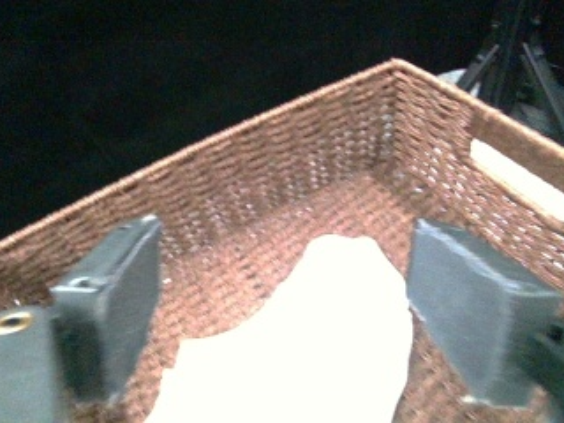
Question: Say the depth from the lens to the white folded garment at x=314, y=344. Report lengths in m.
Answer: 0.295 meters

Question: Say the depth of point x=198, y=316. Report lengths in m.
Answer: 0.332 meters

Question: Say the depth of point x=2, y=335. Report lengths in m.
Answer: 0.056 meters

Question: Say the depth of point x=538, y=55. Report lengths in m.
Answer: 1.129 meters

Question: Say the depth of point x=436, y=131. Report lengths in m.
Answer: 0.320 meters

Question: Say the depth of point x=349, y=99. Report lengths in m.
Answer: 0.329 meters

